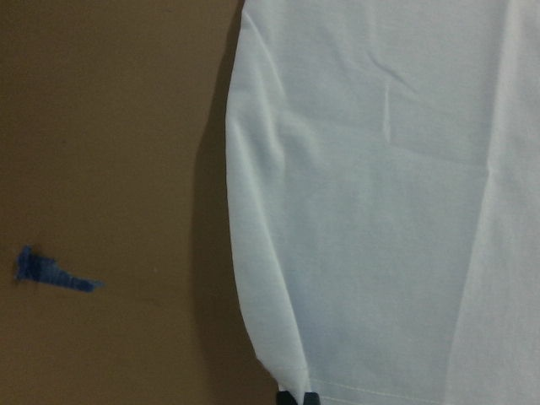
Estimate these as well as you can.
Prompt: what depth is pixel (x=24, y=132) at
I need it in mm. Just the number.
Response: 162

Prompt: I'm trying to figure out if pixel (x=252, y=299) or pixel (x=520, y=178) is closer to the camera. Which?
Response: pixel (x=252, y=299)

Prompt: Quick one: depth of pixel (x=359, y=25) (mm)? Just the number.
Response: 198

Prompt: How far off is pixel (x=245, y=35) from whoever took this picture (mm)? Just the number.
Response: 185

Prompt: Quick check: how far is pixel (x=520, y=178) from pixel (x=252, y=299) (mm)? Just the number.
Response: 159

Prompt: From this vantage point, how far off is pixel (x=91, y=86) (mm)? Just the number.
Response: 169

Prompt: What's the range from the camera to pixel (x=121, y=296) (mm)? Just the number.
Response: 166

